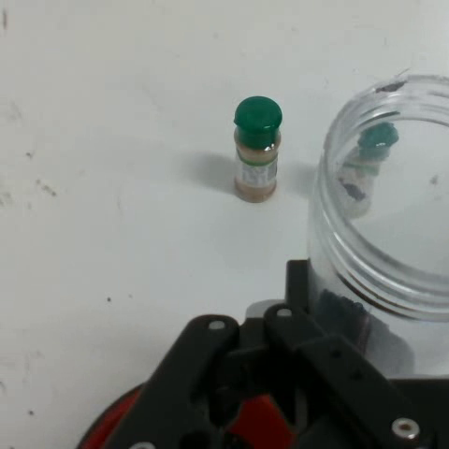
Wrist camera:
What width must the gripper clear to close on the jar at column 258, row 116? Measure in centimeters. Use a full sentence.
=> Side to side, the width of the jar at column 258, row 116 is about 3.3 centimeters.
